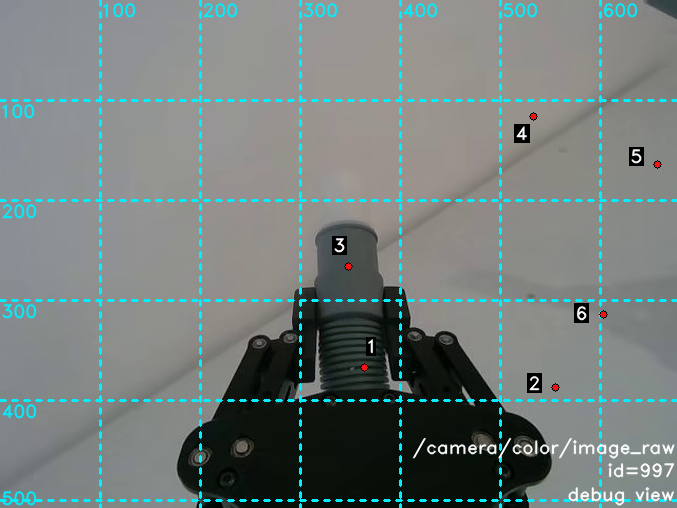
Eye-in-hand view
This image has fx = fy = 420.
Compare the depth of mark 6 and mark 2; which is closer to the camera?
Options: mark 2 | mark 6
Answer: mark 2
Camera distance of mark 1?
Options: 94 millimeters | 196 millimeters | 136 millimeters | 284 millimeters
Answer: 136 millimeters
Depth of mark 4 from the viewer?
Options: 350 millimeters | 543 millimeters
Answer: 543 millimeters
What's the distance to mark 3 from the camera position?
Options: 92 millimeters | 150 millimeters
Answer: 150 millimeters
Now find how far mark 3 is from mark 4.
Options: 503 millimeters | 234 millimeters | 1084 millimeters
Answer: 503 millimeters
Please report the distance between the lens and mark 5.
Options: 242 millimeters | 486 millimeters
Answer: 486 millimeters
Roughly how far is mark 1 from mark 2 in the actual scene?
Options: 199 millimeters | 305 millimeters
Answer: 199 millimeters
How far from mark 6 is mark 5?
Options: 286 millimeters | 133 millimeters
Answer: 286 millimeters
